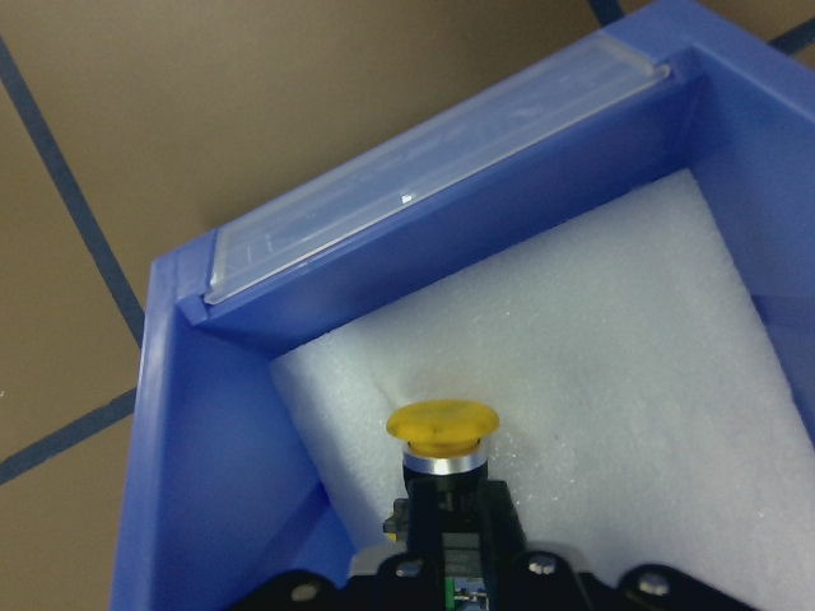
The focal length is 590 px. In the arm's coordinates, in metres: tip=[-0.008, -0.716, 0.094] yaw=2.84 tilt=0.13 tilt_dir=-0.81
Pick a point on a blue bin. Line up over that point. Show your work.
Blue bin: pixel (669, 89)
Spot straight below the gripper: (457, 514)
Offset right in the image ≈ 0.064 m
Offset up in the image ≈ 0.121 m
Image right, in the arm's axes = (cos(yaw), sin(yaw)) = (cos(2.84), sin(2.84)) = (-0.955, 0.297)
Image up, in the arm's axes = (-sin(yaw), cos(yaw)) = (-0.297, -0.955)
Move = offset right × image right + offset up × image up = 0.064 × (-0.955, 0.297) + 0.121 × (-0.297, -0.955) = (-0.097, -0.097) m
Goal = tip + move = (-0.008, -0.716) + (-0.097, -0.097) = (-0.105, -0.813) m
Distance to move = √((-0.097)² + (-0.097)²) = 0.137 m
Lined up before the move (within 0.02 m)? 0.137 ≥ 0.02, so no
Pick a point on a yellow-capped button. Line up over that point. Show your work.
Yellow-capped button: pixel (446, 427)
Spot straight below the gripper: (457, 514)
Offset right in the image ≈ -0.004 m
Offset up in the image ≈ 0.019 m
Image right, in the arm's axes = (cos(yaw), sin(yaw)) = (cos(2.84), sin(2.84)) = (-0.955, 0.297)
Image up, in the arm's axes = (-sin(yaw), cos(yaw)) = (-0.297, -0.955)
Move = offset right × image right + offset up × image up = -0.004 × (-0.955, 0.297) + 0.019 × (-0.297, -0.955) = (-0.002, -0.019) m
Goal = tip + move = (-0.008, -0.716) + (-0.002, -0.019) = (-0.010, -0.735) m
Distance to move = √((-0.002)² + (-0.019)²) = 0.019 m
Lined up before the move (within 0.02 m)? 0.019 < 0.02, so yes
